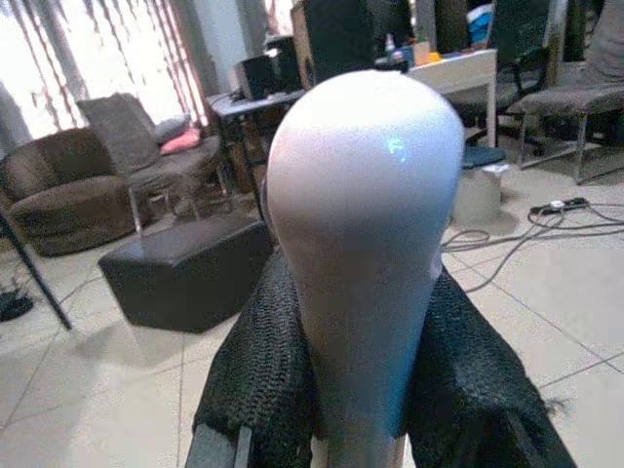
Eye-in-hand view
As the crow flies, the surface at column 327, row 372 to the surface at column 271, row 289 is 1.7 centimeters.
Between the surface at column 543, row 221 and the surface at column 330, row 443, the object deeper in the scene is the surface at column 543, row 221.
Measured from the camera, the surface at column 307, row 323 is 5.9 centimeters away.
